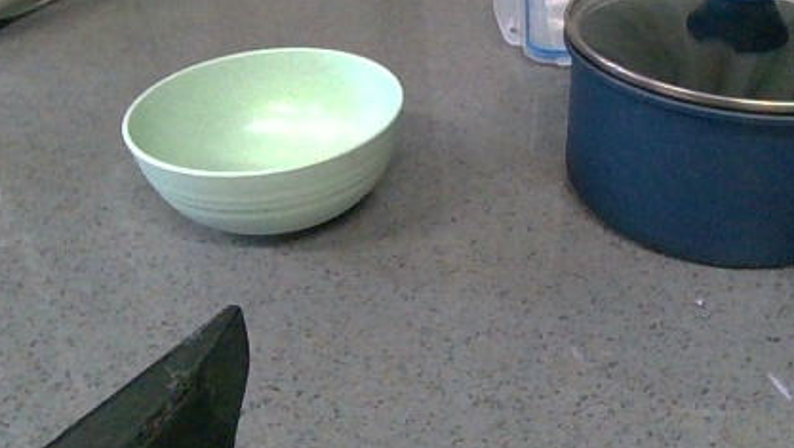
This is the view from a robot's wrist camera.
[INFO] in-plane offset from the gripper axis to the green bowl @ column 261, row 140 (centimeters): left: 13.0, down: 13.0
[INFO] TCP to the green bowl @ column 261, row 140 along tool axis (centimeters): 28.9
